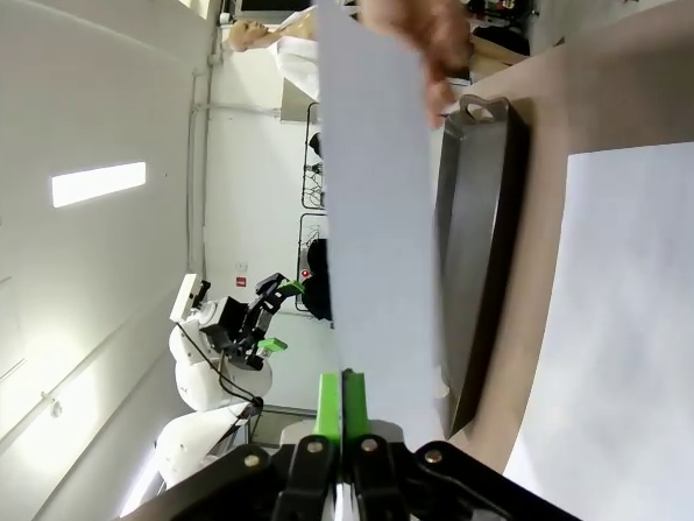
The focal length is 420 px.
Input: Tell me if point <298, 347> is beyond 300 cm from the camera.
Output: yes
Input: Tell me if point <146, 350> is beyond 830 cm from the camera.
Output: no
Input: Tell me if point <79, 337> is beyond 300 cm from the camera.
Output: no
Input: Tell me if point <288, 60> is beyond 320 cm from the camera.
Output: no
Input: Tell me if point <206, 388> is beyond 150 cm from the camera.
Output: no
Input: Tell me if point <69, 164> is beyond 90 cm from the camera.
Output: yes
